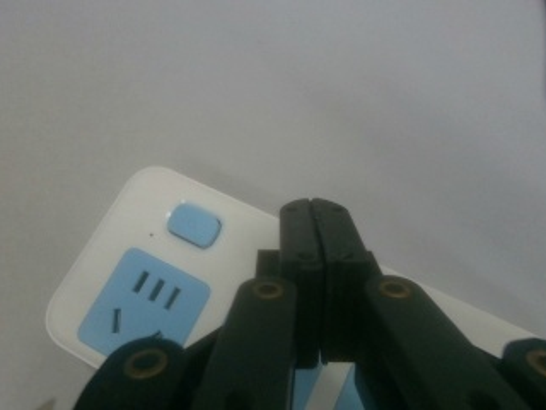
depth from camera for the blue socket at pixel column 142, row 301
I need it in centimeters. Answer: I'd say 12.4 cm.
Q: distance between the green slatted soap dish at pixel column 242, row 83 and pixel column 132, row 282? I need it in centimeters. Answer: I can't find the green slatted soap dish in this picture.
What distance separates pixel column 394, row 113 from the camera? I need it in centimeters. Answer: Around 17.7 cm.
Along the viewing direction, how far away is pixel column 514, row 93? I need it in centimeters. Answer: Its depth is about 17.8 cm.
